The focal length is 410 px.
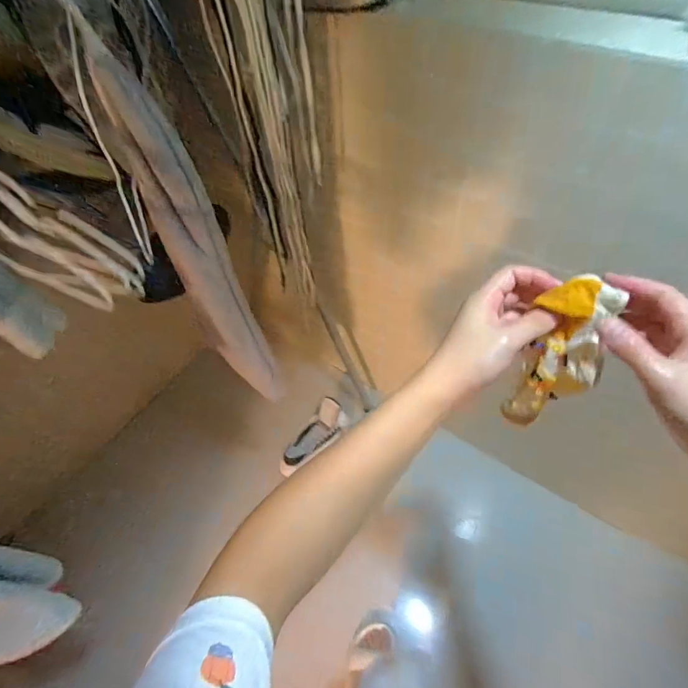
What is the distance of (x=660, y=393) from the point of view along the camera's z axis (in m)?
0.279

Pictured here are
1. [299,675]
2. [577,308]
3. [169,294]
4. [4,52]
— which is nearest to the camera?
[577,308]

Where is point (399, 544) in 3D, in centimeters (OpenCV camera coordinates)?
(16.4, 59.2, 119.3)

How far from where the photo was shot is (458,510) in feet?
3.888

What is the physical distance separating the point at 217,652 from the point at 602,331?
1.085 ft

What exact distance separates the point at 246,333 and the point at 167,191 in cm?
26.0

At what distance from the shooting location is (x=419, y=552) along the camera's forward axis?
1.171 meters

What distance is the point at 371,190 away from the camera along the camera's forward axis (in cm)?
86.6

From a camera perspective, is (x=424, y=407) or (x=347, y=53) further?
(x=347, y=53)

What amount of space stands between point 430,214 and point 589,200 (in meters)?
0.305

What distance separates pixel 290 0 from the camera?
533mm

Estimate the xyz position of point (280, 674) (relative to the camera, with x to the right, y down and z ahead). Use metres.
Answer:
(-0.161, 0.848, 1.024)

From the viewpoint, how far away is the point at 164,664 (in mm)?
241

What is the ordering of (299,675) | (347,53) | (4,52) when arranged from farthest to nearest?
(299,675)
(347,53)
(4,52)

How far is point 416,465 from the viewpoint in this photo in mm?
1267

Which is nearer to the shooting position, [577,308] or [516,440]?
[577,308]

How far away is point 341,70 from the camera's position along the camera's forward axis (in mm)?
686

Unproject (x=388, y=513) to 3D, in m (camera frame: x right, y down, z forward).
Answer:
(0.135, 0.514, 1.229)

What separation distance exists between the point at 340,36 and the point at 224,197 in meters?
0.469

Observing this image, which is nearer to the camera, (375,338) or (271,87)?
(271,87)

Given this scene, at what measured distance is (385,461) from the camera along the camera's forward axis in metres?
0.331

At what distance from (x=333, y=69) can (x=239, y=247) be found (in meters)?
0.516

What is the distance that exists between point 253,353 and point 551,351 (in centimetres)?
49.5
